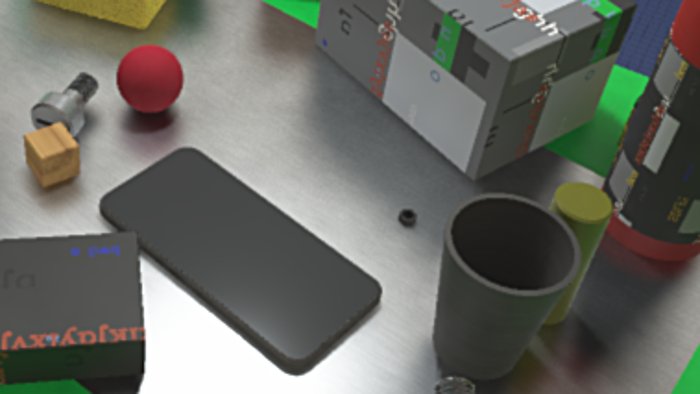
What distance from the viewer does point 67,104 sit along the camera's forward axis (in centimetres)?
60.1

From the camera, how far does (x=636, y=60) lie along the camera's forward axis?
1.942 m

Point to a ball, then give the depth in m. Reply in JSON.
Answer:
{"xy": [150, 78], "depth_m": 0.619}

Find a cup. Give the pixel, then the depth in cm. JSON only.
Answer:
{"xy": [505, 256], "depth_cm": 54.3}

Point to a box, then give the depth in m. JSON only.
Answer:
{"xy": [470, 26], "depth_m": 0.597}

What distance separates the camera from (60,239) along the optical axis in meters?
0.527

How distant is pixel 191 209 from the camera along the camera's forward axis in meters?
0.584

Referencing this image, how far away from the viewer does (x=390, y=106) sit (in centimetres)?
68.2

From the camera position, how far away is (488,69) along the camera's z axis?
0.595m

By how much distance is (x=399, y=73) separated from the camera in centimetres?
66.1

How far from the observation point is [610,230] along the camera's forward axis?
2.064 feet
